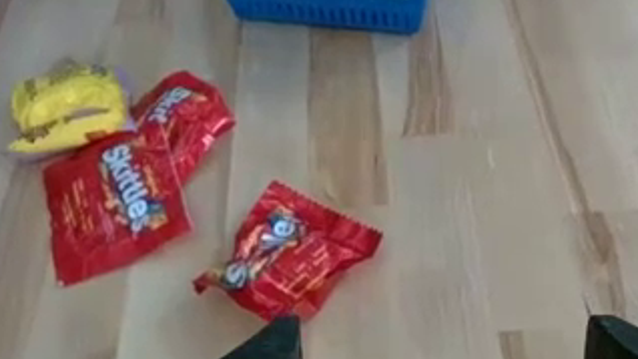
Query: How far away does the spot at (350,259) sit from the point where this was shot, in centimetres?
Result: About 31.5 centimetres.
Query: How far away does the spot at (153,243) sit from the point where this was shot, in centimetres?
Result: About 34.1 centimetres.
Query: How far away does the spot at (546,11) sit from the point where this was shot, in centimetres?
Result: About 43.8 centimetres.
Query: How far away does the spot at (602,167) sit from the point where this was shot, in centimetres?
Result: About 34.5 centimetres.
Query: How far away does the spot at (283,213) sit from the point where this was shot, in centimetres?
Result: About 33.5 centimetres.
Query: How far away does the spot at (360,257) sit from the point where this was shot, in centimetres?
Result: About 31.5 centimetres.
